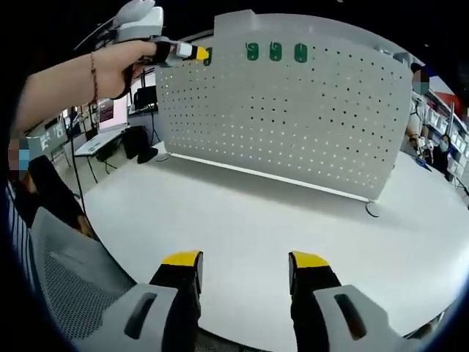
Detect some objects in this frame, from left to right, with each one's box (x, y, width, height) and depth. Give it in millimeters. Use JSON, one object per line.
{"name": "white pegboard", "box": [157, 31, 254, 168], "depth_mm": 276}
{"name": "green hook", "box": [245, 43, 14, 18], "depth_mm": 246}
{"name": "green hook", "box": [270, 42, 12, 20], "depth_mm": 230}

